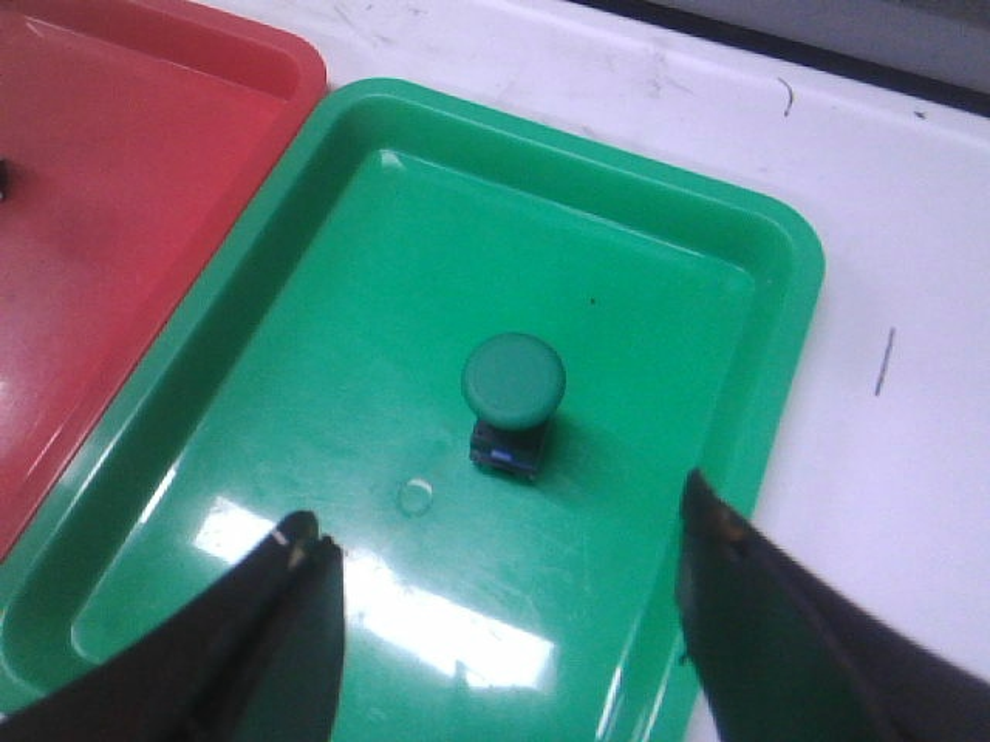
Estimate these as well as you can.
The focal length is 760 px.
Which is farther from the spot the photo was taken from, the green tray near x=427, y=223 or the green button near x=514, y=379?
The green tray
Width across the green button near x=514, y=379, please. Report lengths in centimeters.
3.7 centimeters
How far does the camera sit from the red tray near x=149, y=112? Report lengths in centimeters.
42.5 centimeters
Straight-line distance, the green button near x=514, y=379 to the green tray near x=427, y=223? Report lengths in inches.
5.8 inches
